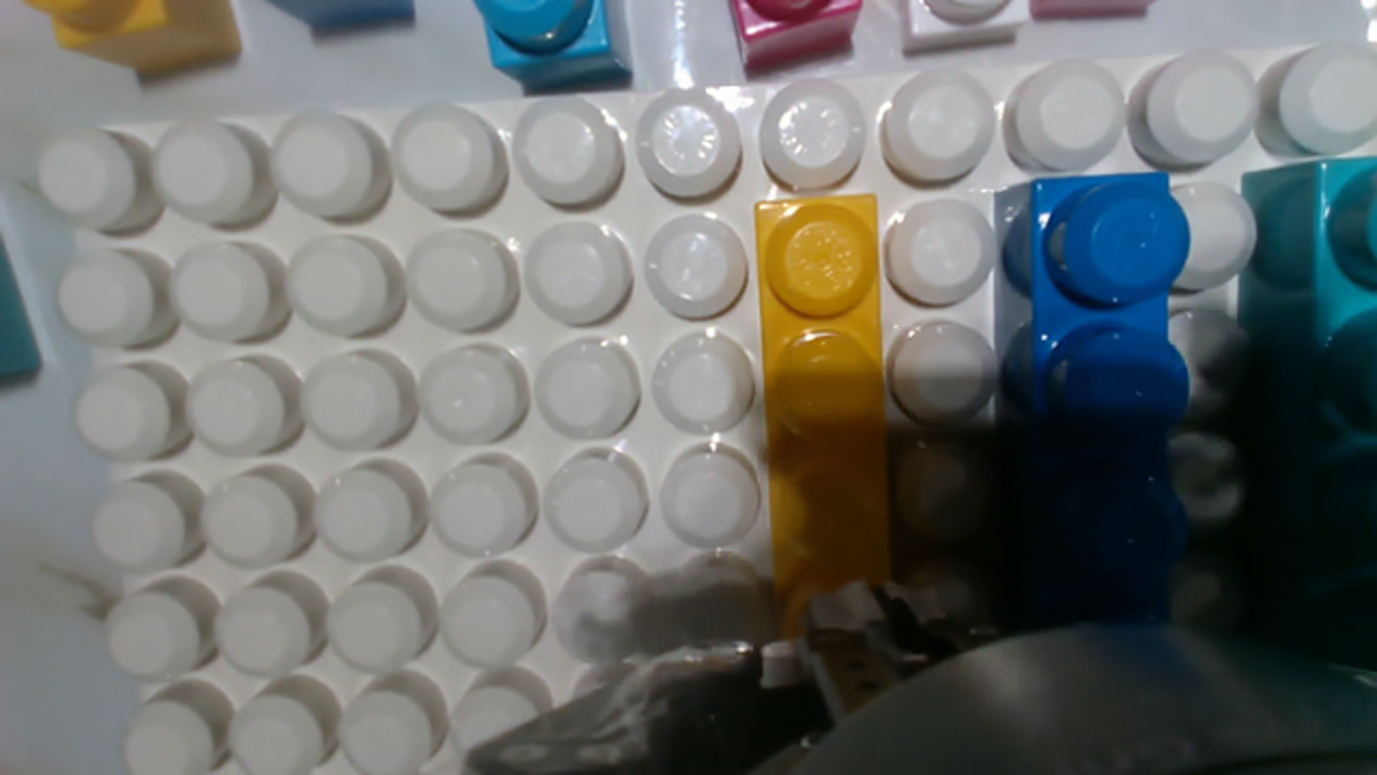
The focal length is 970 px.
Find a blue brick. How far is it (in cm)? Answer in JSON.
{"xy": [547, 63], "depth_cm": 25.2}
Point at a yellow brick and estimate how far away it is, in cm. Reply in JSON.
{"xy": [814, 233], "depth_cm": 23.9}
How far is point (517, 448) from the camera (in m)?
0.28
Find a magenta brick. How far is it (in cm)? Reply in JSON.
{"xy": [790, 35], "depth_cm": 25.3}
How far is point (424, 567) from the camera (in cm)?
28.3
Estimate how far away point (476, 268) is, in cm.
25.6
